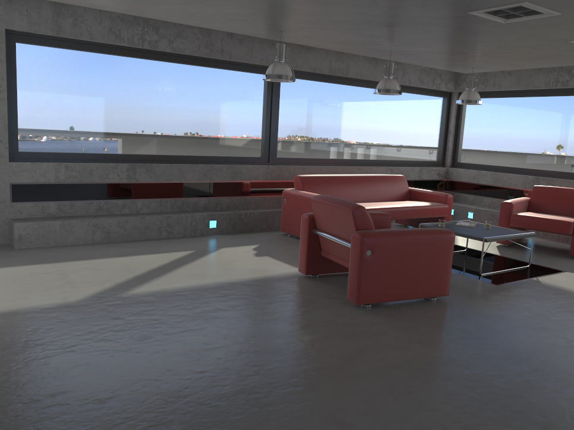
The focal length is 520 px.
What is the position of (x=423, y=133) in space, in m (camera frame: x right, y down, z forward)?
(2.66, -1.60, 10.24)

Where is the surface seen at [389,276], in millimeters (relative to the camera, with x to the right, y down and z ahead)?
(895, 542, 4577)

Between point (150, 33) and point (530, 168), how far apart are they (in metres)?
6.76

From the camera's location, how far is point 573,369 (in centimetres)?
354

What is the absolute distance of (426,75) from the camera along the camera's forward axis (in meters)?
9.83

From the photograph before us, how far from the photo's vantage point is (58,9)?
6124 millimetres

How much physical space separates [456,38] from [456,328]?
347 centimetres

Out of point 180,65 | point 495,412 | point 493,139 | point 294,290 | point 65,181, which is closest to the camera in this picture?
point 495,412

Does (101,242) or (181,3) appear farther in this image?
(101,242)

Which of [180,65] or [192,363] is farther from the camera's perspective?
[180,65]

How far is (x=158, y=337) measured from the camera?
3.69m

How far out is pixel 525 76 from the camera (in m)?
9.16

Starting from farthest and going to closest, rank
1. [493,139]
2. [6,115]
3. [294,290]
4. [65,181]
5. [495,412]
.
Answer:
[493,139], [65,181], [6,115], [294,290], [495,412]

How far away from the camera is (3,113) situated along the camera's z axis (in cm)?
597

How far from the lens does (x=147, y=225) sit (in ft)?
22.4

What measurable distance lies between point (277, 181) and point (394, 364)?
5.12 m

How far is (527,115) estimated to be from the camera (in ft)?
30.7

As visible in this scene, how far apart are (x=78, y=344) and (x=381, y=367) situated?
202 cm

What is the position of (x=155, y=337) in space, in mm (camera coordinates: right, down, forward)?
(-929, 865, 3680)

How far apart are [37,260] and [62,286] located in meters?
1.06

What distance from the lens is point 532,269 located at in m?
6.39

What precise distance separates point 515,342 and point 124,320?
2963 mm
